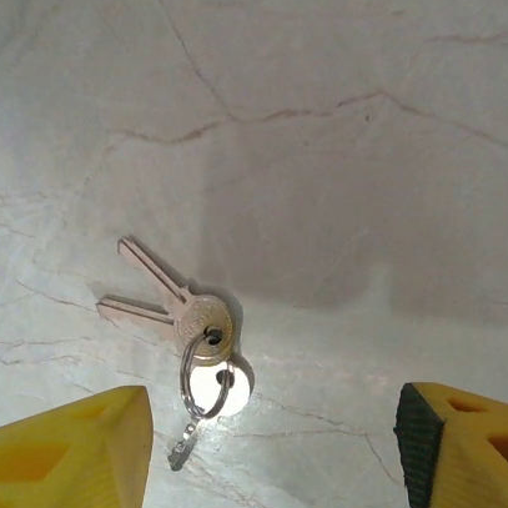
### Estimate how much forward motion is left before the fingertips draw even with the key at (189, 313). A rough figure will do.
around 4 cm

